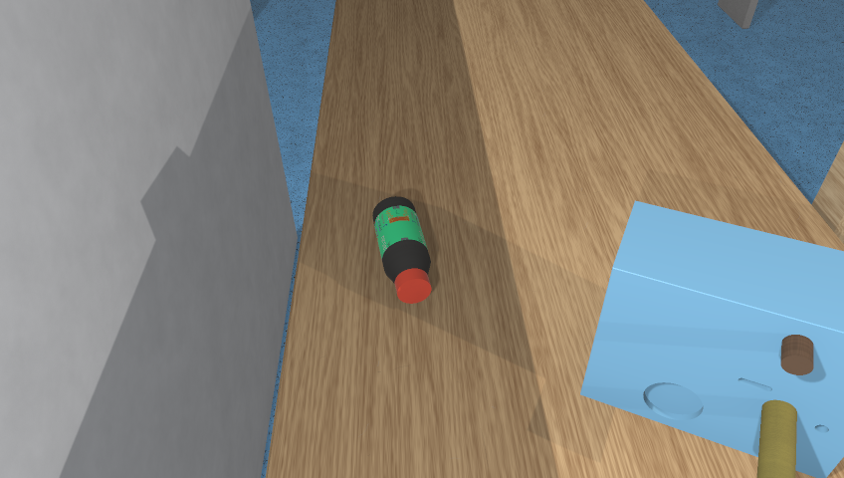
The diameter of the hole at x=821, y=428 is 8mm.
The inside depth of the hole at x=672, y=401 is 5mm.
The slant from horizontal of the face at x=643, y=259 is 0°.
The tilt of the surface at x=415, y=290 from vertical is 0°.
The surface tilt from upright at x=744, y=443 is 0°.
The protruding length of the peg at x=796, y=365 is 17mm.
